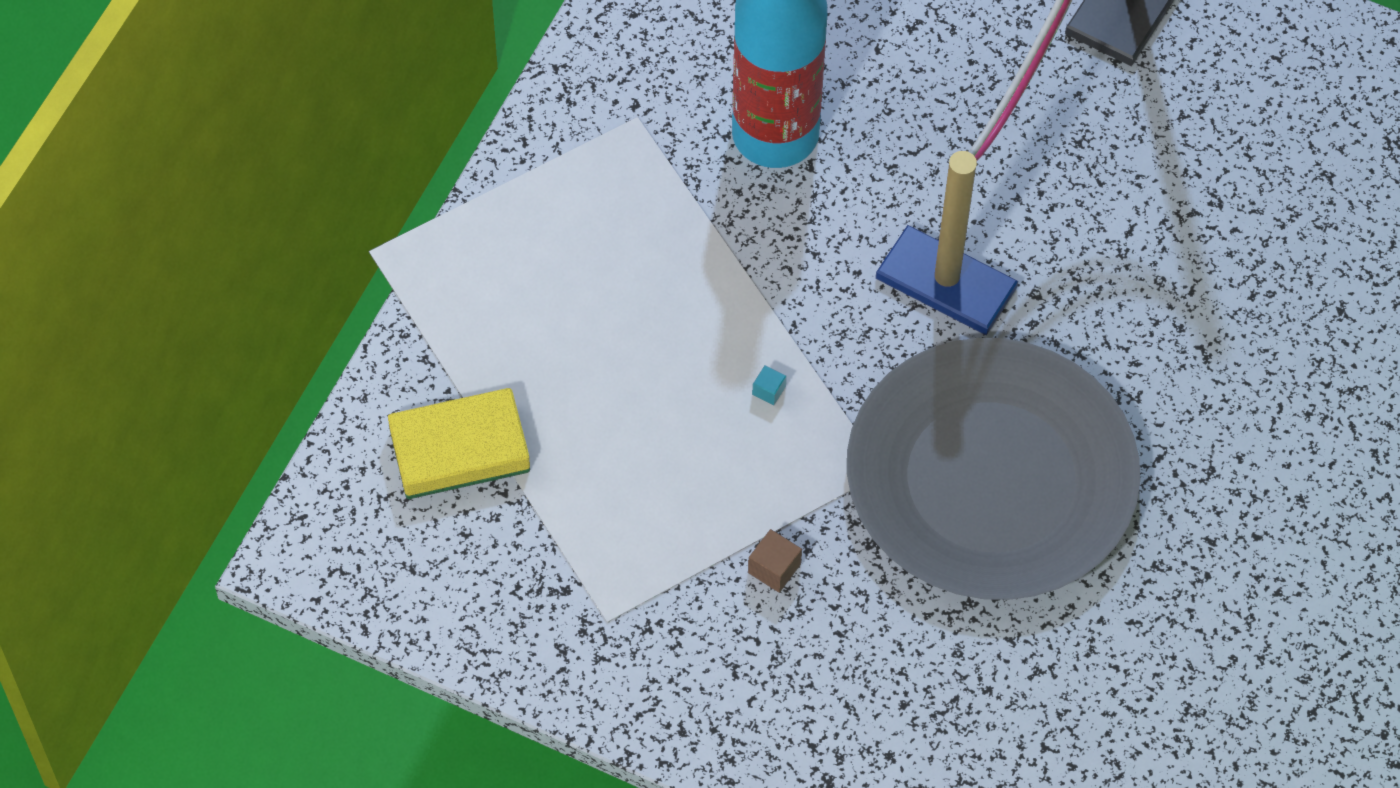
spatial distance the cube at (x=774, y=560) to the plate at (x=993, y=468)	21 centimetres
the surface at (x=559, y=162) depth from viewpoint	300 centimetres
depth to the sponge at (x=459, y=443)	284 centimetres
